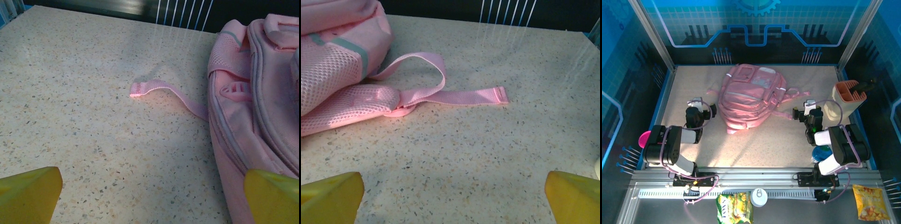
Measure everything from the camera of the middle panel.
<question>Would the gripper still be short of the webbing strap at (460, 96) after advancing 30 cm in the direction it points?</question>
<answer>Nope.</answer>
